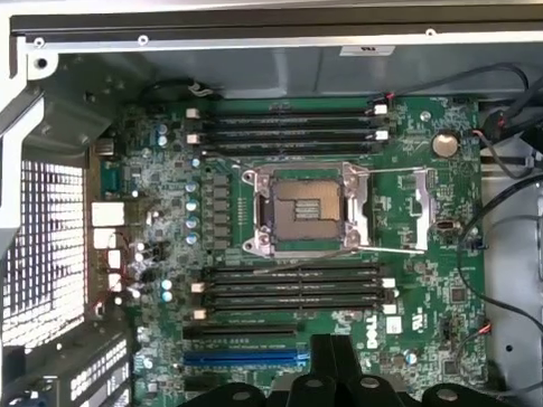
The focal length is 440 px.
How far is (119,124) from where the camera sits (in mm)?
366

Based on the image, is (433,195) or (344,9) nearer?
(344,9)

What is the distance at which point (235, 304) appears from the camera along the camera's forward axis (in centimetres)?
36.0

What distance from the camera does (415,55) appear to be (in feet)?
0.800

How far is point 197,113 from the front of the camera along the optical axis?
0.347 metres

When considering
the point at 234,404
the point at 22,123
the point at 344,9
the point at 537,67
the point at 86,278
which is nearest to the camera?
the point at 234,404

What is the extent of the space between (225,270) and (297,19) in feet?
0.704

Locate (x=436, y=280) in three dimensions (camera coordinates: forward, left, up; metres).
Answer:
(0.352, -0.133, -0.062)

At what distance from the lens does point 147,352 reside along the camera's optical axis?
1.203ft

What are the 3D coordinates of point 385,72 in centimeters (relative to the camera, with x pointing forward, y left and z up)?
(28.6, -7.6, 8.8)

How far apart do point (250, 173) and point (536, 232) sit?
0.793ft

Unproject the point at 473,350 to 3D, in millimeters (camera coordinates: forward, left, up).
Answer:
(350, -163, -119)

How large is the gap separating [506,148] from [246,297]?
0.249 metres

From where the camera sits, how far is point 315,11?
204 mm

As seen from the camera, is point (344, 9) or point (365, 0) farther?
point (365, 0)

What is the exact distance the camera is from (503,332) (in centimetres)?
35.9

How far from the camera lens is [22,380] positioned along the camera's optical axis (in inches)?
9.65

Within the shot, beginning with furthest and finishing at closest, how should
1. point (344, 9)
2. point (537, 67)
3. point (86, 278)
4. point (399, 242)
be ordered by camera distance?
point (399, 242) > point (86, 278) > point (537, 67) > point (344, 9)

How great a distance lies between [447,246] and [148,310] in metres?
0.248

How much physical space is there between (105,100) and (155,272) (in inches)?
5.58

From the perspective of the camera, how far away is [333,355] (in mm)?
130

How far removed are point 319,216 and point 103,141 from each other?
17.7 cm
